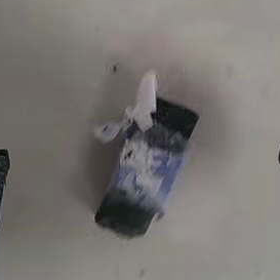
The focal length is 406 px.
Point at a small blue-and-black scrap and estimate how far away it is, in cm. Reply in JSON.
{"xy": [144, 155], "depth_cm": 11.0}
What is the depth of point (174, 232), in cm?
12.7
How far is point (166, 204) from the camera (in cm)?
12.7
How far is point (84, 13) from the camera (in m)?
0.134
